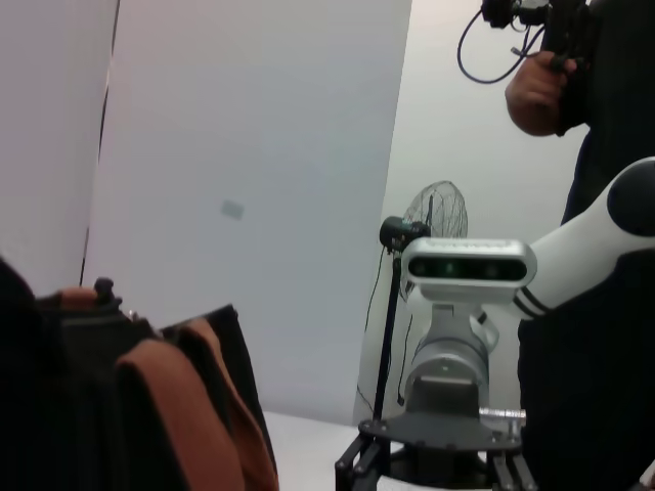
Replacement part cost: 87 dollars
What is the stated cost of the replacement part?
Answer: 87 dollars
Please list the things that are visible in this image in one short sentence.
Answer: A white robot arm, a standing fan, a person in dark clothing, a black item with orange strips, and white panels are visible.
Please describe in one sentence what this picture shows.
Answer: The picture shows a white robotic arm with a black gripper in front of pale panels, with a standing fan behind it, a person in dark clothing at the right, and a black and orange item at the lower left.
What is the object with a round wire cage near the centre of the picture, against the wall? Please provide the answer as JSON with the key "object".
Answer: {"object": "standing fan"}
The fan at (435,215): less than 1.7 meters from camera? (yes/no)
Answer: No.
